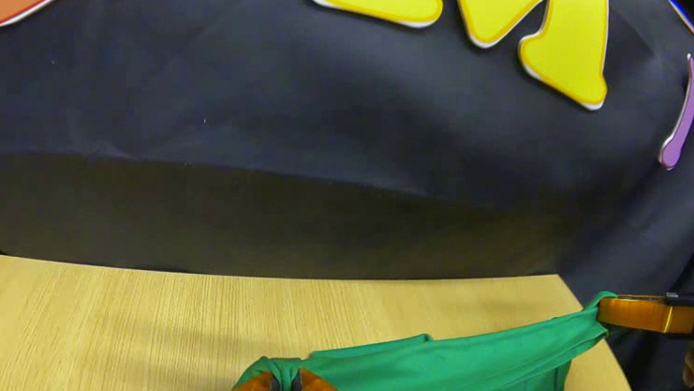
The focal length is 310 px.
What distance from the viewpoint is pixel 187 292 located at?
0.320m

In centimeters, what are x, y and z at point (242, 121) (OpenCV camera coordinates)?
(-9.5, -8.2, 26.1)

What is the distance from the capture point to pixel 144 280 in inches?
12.32

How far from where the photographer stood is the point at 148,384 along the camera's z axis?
0.207 meters

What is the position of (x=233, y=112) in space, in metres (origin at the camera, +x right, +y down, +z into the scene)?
(-0.101, -0.092, 0.256)

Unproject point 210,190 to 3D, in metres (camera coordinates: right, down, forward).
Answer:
(-0.140, -0.009, 0.288)

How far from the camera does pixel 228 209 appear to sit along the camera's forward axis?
0.997 feet

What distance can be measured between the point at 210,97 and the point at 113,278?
30.0cm

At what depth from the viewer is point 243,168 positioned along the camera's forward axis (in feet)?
0.931

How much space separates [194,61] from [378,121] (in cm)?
17.7

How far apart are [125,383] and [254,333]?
17.6 centimetres

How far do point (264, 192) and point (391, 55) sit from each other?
19.6 centimetres

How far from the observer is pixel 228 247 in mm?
332

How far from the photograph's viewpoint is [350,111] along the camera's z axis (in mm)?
261

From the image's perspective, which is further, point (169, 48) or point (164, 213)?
point (164, 213)

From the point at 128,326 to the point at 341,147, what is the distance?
0.333 metres

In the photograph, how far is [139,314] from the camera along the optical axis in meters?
0.269

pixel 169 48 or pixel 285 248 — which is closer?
pixel 169 48

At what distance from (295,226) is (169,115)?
19.0 centimetres

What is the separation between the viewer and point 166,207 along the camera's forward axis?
0.924ft

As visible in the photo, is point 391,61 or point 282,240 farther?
point 282,240
